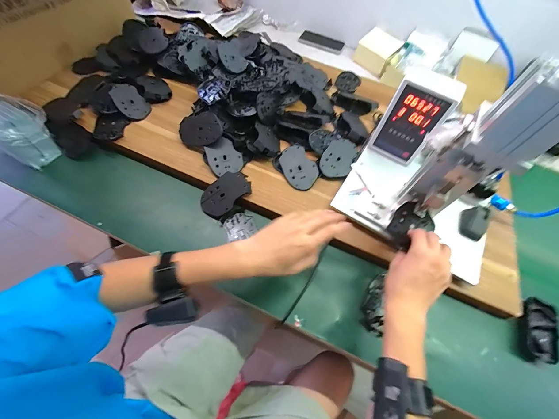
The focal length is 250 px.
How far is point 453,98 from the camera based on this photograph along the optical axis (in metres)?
0.456

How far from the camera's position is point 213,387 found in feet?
1.721

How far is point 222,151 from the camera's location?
0.572m

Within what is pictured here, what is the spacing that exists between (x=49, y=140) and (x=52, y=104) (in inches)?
5.74

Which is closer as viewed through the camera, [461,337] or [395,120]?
[461,337]

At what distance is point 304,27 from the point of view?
3.200 feet

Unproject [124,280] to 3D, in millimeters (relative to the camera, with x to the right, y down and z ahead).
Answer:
(-208, 95, 336)

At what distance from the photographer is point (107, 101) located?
0.630 meters

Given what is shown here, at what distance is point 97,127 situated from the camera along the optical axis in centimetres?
59.0

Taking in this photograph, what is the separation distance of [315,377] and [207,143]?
0.587m

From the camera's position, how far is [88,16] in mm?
683

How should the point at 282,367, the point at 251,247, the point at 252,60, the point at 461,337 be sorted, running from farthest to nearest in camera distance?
1. the point at 282,367
2. the point at 252,60
3. the point at 461,337
4. the point at 251,247

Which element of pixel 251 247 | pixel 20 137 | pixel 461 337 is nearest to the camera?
pixel 251 247

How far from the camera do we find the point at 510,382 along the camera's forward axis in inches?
17.04

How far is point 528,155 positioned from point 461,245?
0.254 metres

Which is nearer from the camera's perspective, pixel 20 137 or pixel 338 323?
pixel 338 323

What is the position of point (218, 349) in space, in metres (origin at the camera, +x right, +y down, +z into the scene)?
(-0.129, 0.296, 0.531)

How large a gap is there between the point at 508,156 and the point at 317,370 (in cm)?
54.9

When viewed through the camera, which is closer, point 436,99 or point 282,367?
point 436,99

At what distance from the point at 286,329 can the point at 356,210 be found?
0.790 metres

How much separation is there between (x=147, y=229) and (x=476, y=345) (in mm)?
678

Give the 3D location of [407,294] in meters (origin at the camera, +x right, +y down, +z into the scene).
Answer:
(0.183, 0.122, 0.360)

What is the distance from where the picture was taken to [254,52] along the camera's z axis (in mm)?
754
